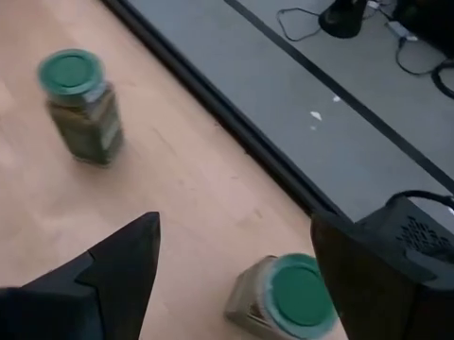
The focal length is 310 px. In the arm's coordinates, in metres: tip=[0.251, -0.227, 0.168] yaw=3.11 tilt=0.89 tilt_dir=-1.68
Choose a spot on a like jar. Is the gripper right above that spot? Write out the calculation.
Like jar: at (285, 297)
Spot straight below the gripper: (196, 296)
Offset right in the image ≈ 0.040 m
Offset up in the image ≈ -0.015 m
Image right, in the arm's axes = (cos(yaw), sin(yaw)) = (cos(3.11), sin(3.11)) = (-1.000, 0.032)
Image up, in the arm's axes = (-sin(yaw), cos(yaw)) = (-0.032, -1.000)
Move = offset right · image right + offset up · image up = 0.040 · (-1.000, 0.032) + (-0.015) · (-0.032, -1.000) = (-0.040, 0.016) m
Target = tip + move = (0.251, -0.227) + (-0.040, 0.016) = (0.211, -0.211) m
Distance to move = √((-0.040)² + 0.016²) = 0.043 m
Lined up (within 0.02 m)? 0.043 ≥ 0.02, so no
